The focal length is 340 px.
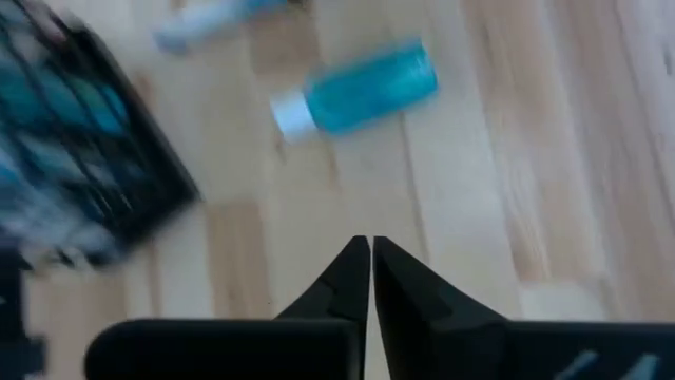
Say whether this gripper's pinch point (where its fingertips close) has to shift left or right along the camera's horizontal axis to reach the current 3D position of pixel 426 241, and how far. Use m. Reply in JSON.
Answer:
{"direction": "right", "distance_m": 0.039}

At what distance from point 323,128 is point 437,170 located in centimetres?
6.9

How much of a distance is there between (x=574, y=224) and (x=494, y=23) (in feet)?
0.396

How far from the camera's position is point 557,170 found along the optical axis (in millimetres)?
183

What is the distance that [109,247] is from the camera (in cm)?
19.8

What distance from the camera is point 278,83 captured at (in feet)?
0.715

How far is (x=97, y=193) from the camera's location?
0.187 m

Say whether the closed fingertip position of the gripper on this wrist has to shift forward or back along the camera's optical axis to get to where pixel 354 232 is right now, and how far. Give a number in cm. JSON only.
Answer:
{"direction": "forward", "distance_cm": 9.1}

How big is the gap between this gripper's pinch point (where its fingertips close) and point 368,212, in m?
0.091

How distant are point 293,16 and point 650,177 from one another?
0.222 metres

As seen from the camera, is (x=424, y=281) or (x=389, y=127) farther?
(x=389, y=127)

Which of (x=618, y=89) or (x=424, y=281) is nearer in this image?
(x=424, y=281)

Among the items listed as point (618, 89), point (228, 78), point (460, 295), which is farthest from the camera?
point (228, 78)

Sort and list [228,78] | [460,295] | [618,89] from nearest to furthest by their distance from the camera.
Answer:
1. [460,295]
2. [618,89]
3. [228,78]

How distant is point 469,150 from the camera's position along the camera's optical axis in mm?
193

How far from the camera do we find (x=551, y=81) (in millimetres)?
188

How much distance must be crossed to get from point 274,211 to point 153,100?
0.118 meters

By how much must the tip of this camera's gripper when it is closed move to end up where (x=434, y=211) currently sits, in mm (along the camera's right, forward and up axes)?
(44, 84, 7)

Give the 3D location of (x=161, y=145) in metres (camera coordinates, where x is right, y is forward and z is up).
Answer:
(-0.111, 0.215, 0.029)

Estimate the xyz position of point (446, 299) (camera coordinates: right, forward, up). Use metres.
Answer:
(0.021, 0.066, -0.021)

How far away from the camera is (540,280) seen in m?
0.180

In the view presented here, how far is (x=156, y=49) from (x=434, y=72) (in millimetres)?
189

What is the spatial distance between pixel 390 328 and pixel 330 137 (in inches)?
5.69

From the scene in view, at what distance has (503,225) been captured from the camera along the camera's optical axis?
0.186m

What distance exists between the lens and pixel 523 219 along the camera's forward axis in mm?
184

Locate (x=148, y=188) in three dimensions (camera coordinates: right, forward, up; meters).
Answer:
(-0.113, 0.202, 0.002)

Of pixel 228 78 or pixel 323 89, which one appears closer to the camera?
pixel 323 89
